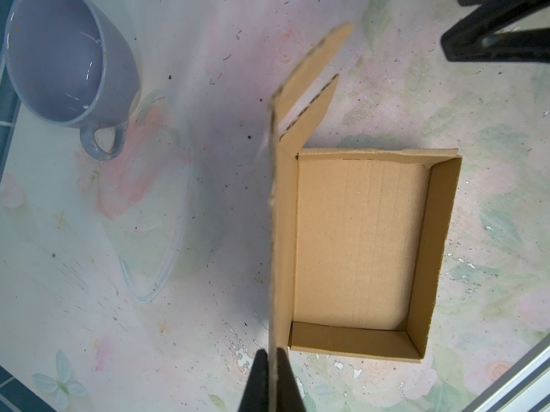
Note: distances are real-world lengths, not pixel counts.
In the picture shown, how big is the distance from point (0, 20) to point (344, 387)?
63.6 centimetres

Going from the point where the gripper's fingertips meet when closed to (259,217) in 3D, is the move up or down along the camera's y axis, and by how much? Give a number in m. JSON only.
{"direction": "up", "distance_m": 0.043}

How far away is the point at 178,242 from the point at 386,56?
32.1 cm

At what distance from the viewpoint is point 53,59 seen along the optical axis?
26.9cm

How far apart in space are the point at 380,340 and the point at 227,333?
202 millimetres

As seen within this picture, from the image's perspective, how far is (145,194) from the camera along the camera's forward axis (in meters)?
0.32

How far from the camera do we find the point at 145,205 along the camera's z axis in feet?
1.05

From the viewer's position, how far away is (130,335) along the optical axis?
13.69 inches

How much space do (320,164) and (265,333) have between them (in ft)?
0.72

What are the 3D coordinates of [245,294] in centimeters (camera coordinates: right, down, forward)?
(-4.1, 11.3, 30.7)

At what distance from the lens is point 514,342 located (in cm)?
25.9

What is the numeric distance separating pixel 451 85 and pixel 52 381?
0.73 m

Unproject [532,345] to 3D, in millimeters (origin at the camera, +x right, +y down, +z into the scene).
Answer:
(289, 146, 257)

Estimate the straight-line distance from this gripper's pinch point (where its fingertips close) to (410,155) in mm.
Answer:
207

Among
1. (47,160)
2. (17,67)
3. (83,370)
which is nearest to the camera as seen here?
(17,67)

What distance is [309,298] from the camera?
0.920ft

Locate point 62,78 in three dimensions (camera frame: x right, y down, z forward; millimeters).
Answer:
(-252, -140, 279)

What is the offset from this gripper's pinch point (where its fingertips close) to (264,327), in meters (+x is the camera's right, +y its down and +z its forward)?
(-0.011, 0.099, 0.218)

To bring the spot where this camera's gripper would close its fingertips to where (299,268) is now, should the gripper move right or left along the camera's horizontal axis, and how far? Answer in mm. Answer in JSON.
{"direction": "right", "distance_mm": 33}

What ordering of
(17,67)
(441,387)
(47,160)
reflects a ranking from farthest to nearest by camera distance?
(47,160)
(441,387)
(17,67)

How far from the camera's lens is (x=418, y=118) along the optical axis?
255 mm

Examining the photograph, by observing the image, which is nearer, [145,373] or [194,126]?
[194,126]

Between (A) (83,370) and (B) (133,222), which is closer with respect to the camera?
(B) (133,222)

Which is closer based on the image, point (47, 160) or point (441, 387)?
point (441, 387)

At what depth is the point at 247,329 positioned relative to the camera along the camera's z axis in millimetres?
312

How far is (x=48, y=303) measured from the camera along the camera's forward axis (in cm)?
36.9

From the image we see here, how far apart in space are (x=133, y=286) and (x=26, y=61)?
0.28m
